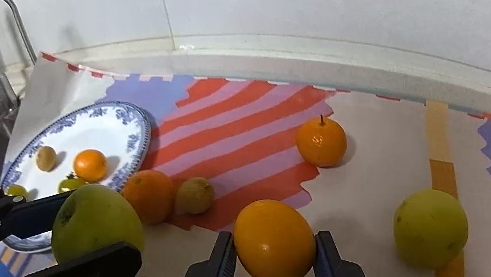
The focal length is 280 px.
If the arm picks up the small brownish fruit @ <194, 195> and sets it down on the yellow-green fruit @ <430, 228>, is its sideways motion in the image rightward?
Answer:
yes
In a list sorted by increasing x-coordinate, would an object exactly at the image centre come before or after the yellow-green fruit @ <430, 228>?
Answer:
before
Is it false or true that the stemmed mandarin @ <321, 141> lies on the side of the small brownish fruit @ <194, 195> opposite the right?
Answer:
false
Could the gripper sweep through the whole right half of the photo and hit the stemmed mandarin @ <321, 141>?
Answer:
yes
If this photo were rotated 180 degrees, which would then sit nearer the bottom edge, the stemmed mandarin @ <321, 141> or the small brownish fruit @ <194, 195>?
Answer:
the stemmed mandarin
